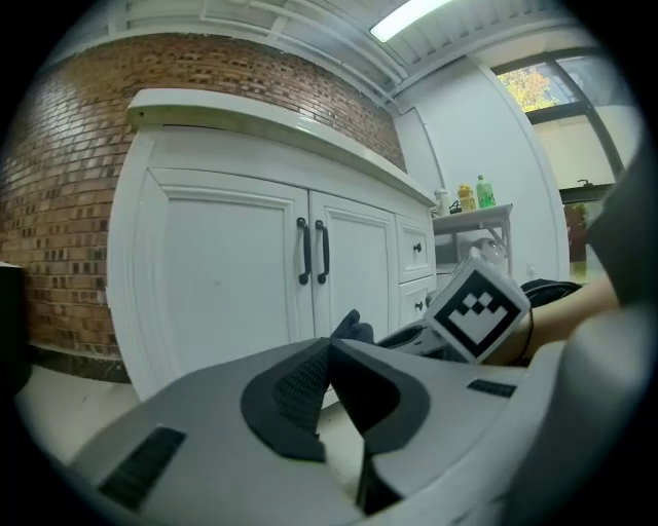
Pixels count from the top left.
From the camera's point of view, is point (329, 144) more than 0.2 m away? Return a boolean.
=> true
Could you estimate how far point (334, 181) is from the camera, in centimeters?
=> 34.8 cm
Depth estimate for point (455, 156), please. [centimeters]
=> 114.2 cm
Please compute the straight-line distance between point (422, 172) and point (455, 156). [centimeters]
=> 41.0 cm
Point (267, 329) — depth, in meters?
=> 0.255 m
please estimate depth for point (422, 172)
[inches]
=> 57.5 in
